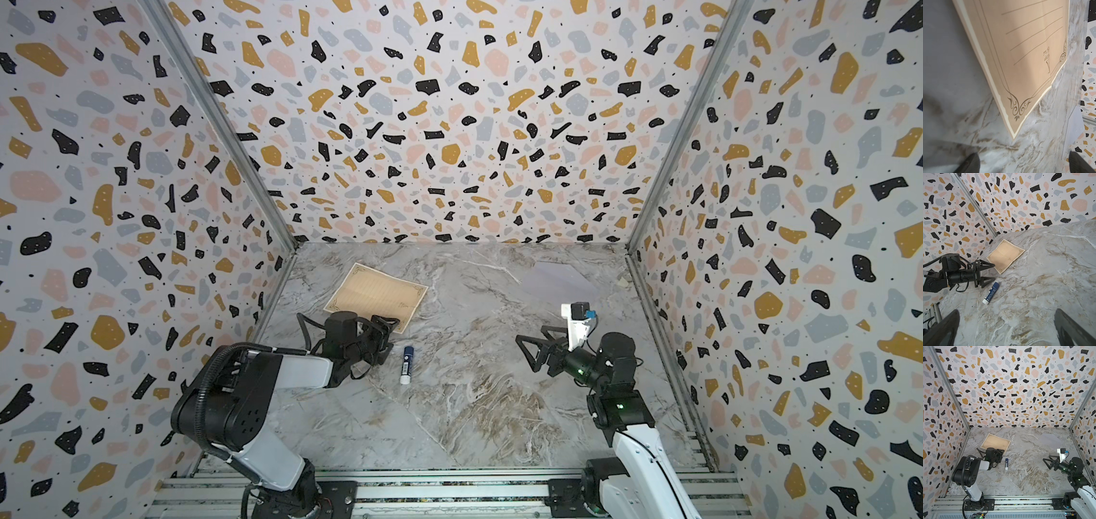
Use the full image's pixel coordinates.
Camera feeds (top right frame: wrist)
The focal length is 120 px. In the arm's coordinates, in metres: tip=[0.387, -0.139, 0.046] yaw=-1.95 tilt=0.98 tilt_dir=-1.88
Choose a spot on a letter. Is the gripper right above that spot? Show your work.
Letter: at (1031, 37)
Going straight down, the gripper lands at: (992, 142)
Gap right in the picture: about 0.063 m
Gap up in the picture: about 0.086 m
Picture right, in the arm's axes = (cos(yaw), sin(yaw)) = (cos(-1.95), sin(-1.95)) = (-0.370, -0.929)
Picture up, in the arm's axes = (-sin(yaw), cos(yaw)) = (0.929, -0.370)
Move = gap right * picture right + gap up * picture up = 0.063 * (-0.370, -0.929) + 0.086 * (0.929, -0.370) = (0.057, -0.090) m
New position = tip + move = (0.387, -0.139) + (0.057, -0.090) = (0.444, -0.229) m
Length of the move = sqrt(0.057^2 + (-0.090)^2) = 0.107 m
Lined up (within 0.02 m)? 0.107 >= 0.02, so no
